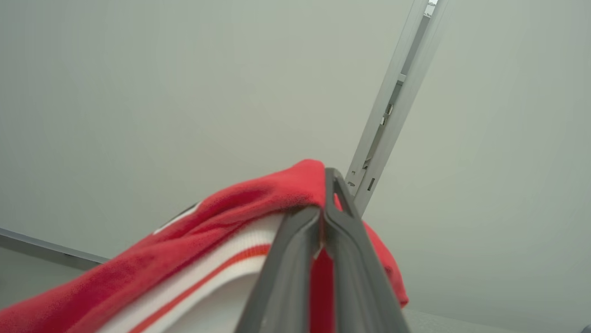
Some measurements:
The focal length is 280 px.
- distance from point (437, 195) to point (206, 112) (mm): 616
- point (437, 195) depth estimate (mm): 705
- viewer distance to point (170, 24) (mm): 570
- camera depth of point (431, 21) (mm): 567
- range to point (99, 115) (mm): 634
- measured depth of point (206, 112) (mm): 636
